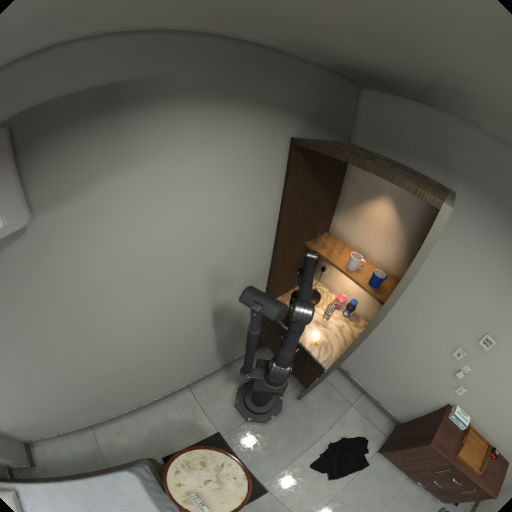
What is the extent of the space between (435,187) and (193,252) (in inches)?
43.65

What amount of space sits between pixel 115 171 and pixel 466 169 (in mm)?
1542

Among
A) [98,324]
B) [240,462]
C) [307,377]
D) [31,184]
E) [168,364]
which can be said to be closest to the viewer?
[31,184]

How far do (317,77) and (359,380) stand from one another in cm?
252.2

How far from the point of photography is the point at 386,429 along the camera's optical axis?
1.394 meters

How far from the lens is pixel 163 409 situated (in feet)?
4.983

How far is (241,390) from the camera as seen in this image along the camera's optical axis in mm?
1756

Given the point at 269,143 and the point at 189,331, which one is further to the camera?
the point at 189,331

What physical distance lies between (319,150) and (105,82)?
0.819 m

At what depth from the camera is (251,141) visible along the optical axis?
0.776 metres

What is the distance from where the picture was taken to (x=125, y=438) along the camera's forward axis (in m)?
1.182

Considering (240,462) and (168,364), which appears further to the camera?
(168,364)

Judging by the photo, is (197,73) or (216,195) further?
(216,195)

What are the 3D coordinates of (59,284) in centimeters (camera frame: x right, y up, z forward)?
(-75.1, -10.9, 56.0)

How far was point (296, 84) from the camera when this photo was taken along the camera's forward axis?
0.707 metres

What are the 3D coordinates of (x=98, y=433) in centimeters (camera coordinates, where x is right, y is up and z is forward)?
(-152.5, -171.8, 111.9)

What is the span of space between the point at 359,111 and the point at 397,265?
1.030m

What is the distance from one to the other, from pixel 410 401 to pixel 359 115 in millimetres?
2378

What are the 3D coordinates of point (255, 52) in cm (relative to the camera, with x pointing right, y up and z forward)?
(-0.2, 74.8, 52.6)

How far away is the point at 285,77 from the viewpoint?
0.659m

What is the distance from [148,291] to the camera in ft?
2.878

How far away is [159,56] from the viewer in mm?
382

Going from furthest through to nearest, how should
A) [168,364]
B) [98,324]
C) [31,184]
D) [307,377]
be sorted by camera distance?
[307,377]
[168,364]
[98,324]
[31,184]
